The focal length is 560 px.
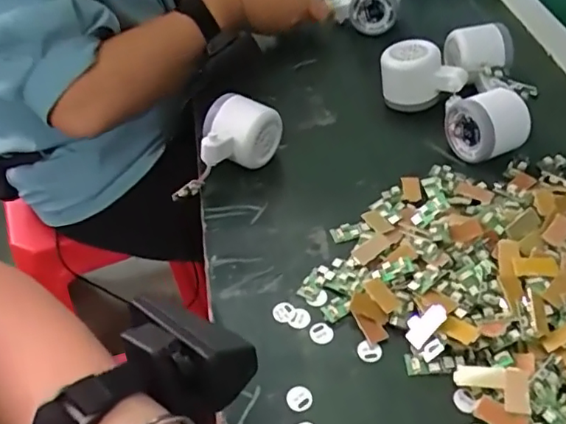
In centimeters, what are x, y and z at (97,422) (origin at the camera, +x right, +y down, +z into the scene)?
(-7.5, 8.5, 22.6)

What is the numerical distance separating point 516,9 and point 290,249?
0.53 m

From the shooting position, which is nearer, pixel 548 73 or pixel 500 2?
pixel 548 73

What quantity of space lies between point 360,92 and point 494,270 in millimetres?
283

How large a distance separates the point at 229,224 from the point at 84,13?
10.03 inches

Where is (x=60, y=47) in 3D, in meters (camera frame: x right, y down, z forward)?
(-0.206, -0.152, 0.516)

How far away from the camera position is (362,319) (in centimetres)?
41.1

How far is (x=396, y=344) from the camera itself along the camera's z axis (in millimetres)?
401

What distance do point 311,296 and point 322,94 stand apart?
274 mm

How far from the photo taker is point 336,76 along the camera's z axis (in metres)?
0.65

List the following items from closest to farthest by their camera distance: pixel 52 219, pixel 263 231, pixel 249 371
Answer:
pixel 249 371 → pixel 263 231 → pixel 52 219

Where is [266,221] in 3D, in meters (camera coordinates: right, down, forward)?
(-0.014, 0.008, 0.488)

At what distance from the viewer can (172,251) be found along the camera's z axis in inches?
34.01

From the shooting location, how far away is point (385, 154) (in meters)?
0.56

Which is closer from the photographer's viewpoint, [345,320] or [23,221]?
[345,320]

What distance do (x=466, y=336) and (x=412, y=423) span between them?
0.07 metres

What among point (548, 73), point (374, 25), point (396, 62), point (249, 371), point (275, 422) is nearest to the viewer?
point (249, 371)

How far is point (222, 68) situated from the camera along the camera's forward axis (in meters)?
0.60

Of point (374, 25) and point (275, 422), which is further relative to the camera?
point (374, 25)

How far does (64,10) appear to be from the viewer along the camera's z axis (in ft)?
1.74

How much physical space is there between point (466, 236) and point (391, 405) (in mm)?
149

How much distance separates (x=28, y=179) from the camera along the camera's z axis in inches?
29.65

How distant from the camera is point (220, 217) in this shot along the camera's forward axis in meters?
0.49
